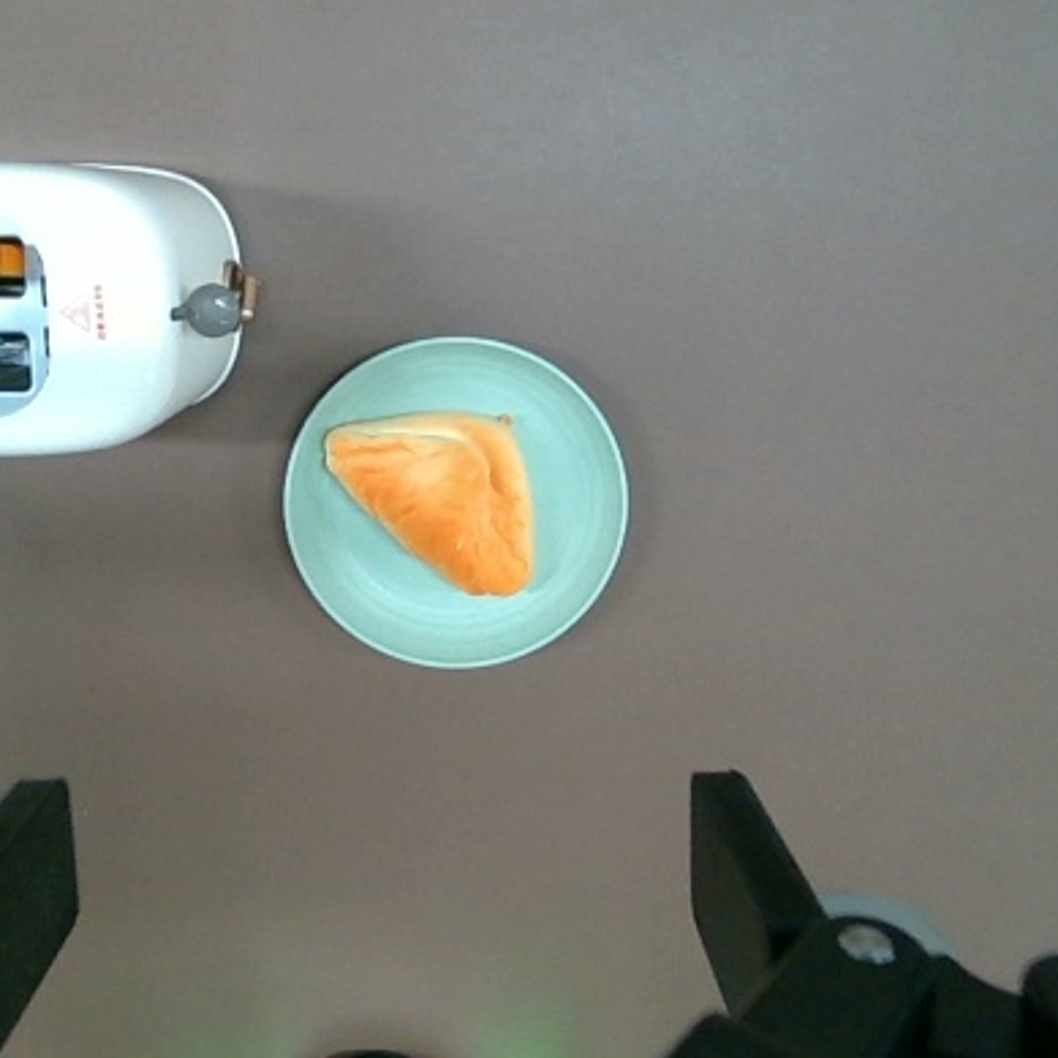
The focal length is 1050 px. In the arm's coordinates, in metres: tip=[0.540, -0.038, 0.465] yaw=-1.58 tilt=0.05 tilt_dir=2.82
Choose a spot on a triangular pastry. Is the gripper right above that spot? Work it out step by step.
Triangular pastry: at (441, 480)
Spot straight below the gripper: (457, 357)
Offset right in the picture ≈ -0.009 m
Offset up in the picture ≈ -0.064 m
Picture right, in the arm's axes = (cos(yaw), sin(yaw)) = (cos(-1.58), sin(-1.58)) = (-0.009, -1.000)
Picture up, in the arm's axes = (-sin(yaw), cos(yaw)) = (1.000, -0.009)
Move = offset right * picture right + offset up * picture up = -0.009 * (-0.009, -1.000) + (-0.064) * (1.000, -0.009) = (-0.064, 0.010) m
New position = tip + move = (0.540, -0.038) + (-0.064, 0.010) = (0.476, -0.028) m
Distance to move = sqrt((-0.064)^2 + 0.010^2) = 0.065 m
Lined up (within 0.02 m)? 0.065 >= 0.02, so no
